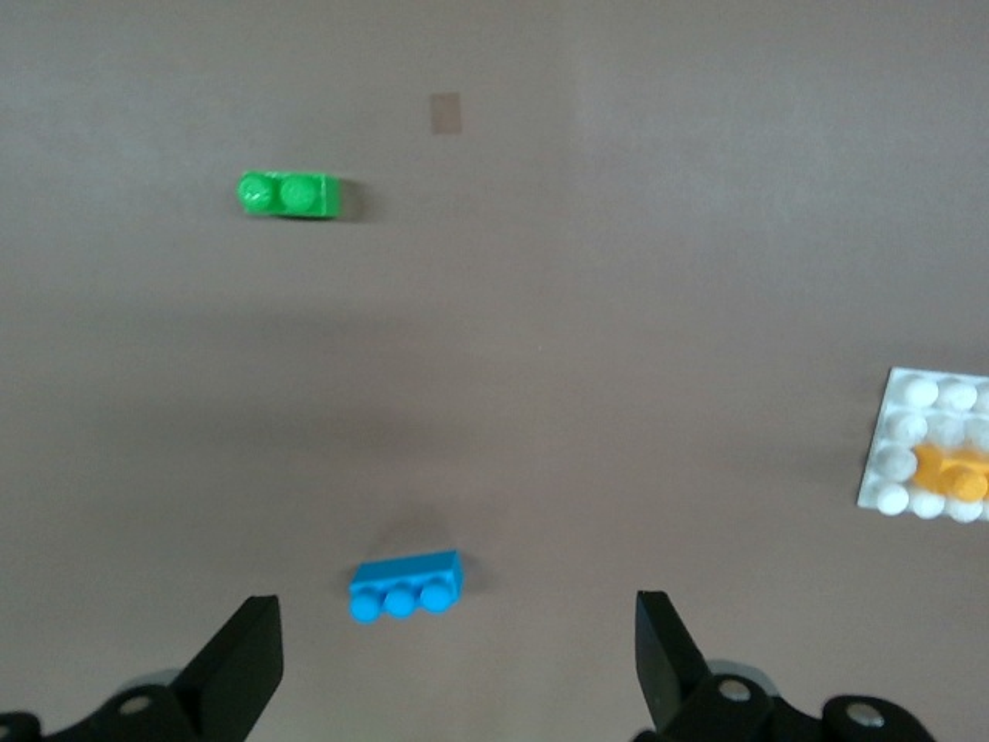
Input: If the blue brick at (427, 580) and the green brick at (275, 194) traded places, would the blue brick at (427, 580) then be on the right or left of the green brick at (275, 194) in the photo?
Output: left
Input: A speaker who always confuses left and right asks for 'the right one' of the blue brick at (427, 580) and the green brick at (275, 194) in this picture. Which do they actually want, the blue brick at (427, 580) or the green brick at (275, 194)?
Output: the green brick
Input: Suppose the gripper picks items starting from the bottom of the frame and working up. Which of the blue brick at (427, 580) or the green brick at (275, 194) does it pick second?
Output: the green brick
